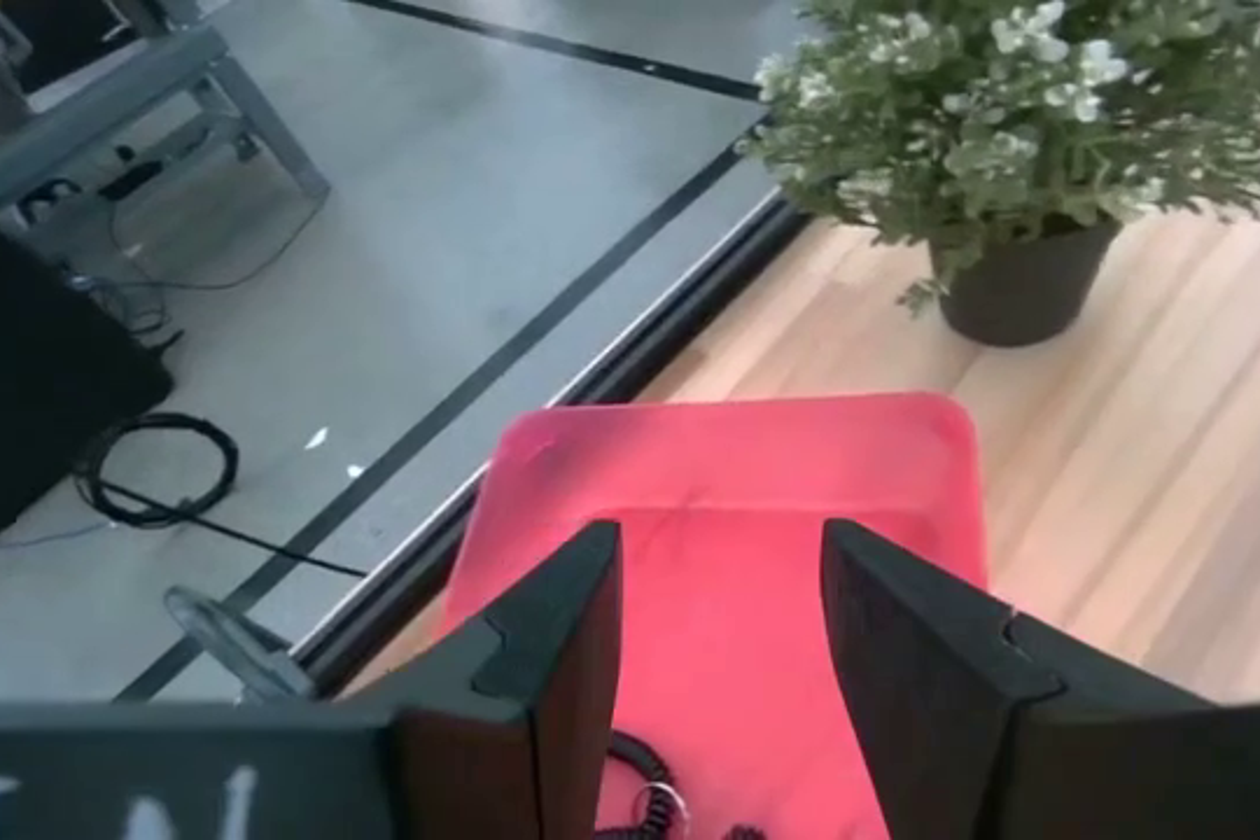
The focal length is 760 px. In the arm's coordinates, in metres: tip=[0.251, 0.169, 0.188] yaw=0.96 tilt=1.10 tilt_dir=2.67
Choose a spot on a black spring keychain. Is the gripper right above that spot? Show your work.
Black spring keychain: at (649, 778)
Spot straight below the gripper: below the image
Gap right in the image: about -0.067 m
Gap up in the image: about 0.033 m
Image right, in the arm's axes = (cos(yaw), sin(yaw)) = (cos(0.96), sin(0.96)) = (0.574, 0.819)
Image up, in the arm's axes = (-sin(yaw), cos(yaw)) = (-0.819, 0.574)
Move = gap right * image right + gap up * image up = -0.067 * (0.574, 0.819) + 0.033 * (-0.819, 0.574) = (-0.065, -0.036) m
New position = tip + move = (0.251, 0.169) + (-0.065, -0.036) = (0.186, 0.133) m
Distance to move = sqrt((-0.065)^2 + (-0.036)^2) = 0.074 m
Lined up (within 0.02 m)? 0.074 >= 0.02, so no
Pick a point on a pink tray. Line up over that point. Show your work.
Pink tray: at (719, 505)
Spot straight below the gripper: below the image
Gap right in the image: about -0.033 m
Gap up in the image: about 0.152 m
Image right, in the arm's axes = (cos(yaw), sin(yaw)) = (cos(0.96), sin(0.96)) = (0.574, 0.819)
Image up, in the arm's axes = (-sin(yaw), cos(yaw)) = (-0.819, 0.574)
Move = gap right * image right + gap up * image up = -0.033 * (0.574, 0.819) + 0.152 * (-0.819, 0.574) = (-0.143, 0.060) m
New position = tip + move = (0.251, 0.169) + (-0.143, 0.060) = (0.108, 0.229) m
Distance to move = sqrt((-0.143)^2 + 0.060^2) = 0.155 m
Already lined up (within 0.02 m)? 0.155 >= 0.02, so no
